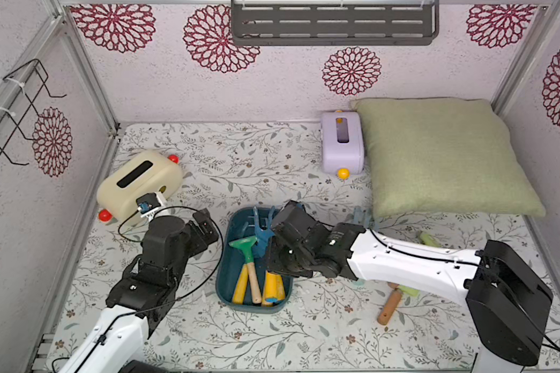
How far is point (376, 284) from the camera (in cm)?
91.9
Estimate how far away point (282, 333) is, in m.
0.847
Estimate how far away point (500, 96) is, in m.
1.184
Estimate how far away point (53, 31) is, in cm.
92.2
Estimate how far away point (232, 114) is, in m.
1.263
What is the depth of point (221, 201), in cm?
106.3
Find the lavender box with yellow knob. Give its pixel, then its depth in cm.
(342, 144), 106.2 cm
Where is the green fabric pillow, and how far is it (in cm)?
(426, 157), 98.5 cm
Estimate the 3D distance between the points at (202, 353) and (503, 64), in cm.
108.4
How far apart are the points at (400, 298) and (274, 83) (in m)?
0.675
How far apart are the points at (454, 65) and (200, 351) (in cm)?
99.4
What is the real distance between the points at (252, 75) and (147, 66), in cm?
29.3
